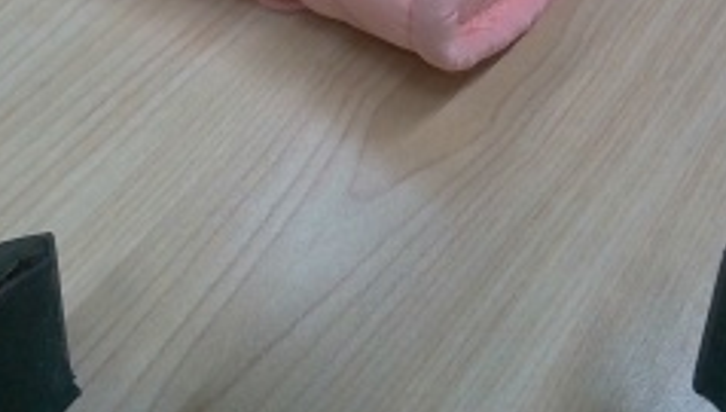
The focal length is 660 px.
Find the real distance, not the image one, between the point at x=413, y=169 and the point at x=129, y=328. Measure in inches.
2.5 in.
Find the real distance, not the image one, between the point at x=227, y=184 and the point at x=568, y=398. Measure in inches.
3.0 in.
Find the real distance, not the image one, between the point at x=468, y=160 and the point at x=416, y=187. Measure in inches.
0.5 in.
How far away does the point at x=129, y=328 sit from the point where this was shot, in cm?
11.8 cm.
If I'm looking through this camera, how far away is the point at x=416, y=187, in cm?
13.4 cm.
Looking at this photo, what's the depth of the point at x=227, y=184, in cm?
13.6 cm.
